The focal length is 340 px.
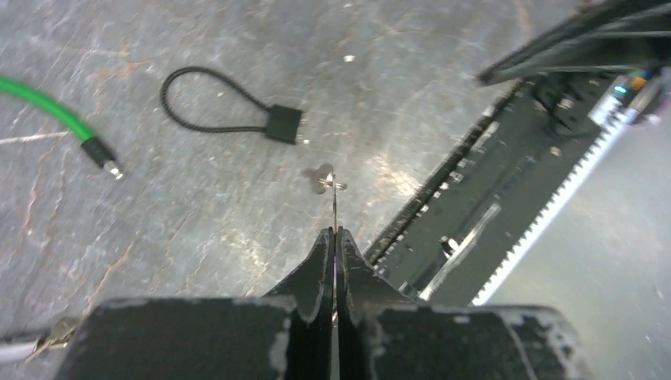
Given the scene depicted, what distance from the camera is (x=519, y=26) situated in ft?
1.262

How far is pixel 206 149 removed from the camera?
33.9cm

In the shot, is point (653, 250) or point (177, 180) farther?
point (653, 250)

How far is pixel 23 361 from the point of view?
1.054 feet

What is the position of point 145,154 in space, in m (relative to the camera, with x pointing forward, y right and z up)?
(0.330, -0.189, 0.036)

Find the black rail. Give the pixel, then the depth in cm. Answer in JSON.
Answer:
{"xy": [507, 198], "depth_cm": 38.6}

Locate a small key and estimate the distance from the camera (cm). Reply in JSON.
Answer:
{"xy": [335, 202], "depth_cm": 35.9}

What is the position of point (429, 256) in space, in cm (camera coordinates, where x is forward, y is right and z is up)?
(37.5, 9.6, -7.1)

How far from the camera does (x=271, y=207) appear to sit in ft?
1.150

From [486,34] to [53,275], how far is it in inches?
19.94

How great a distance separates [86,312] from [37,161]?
149mm

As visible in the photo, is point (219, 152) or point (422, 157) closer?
point (219, 152)

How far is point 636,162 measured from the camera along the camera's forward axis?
0.410 metres

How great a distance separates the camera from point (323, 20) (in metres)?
0.351

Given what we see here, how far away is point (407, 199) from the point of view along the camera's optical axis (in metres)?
0.372

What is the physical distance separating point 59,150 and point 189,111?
0.123m

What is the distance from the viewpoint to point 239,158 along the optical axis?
344 millimetres

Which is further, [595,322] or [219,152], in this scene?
[595,322]

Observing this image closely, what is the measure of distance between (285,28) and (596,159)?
1.262ft
